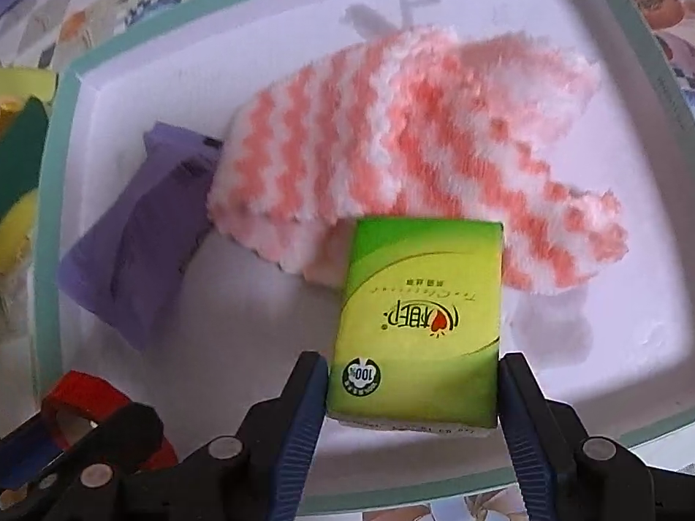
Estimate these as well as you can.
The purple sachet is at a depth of 148mm.
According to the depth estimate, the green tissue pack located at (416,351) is 119mm from the camera.
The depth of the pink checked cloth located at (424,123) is 150mm.
